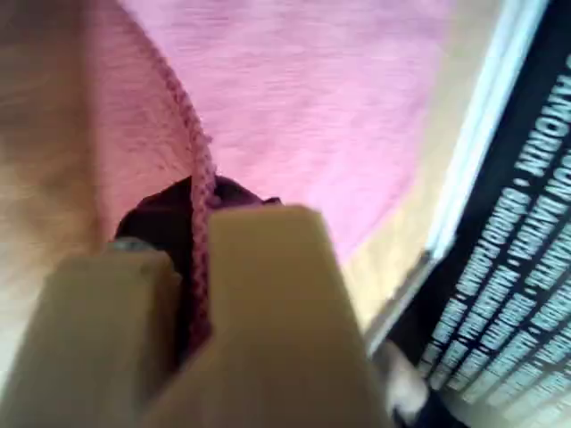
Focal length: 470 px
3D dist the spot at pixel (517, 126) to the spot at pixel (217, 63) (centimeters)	52
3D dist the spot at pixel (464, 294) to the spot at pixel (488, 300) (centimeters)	5
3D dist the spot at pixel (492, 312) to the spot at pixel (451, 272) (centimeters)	11
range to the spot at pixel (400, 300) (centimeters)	70
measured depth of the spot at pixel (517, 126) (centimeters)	57
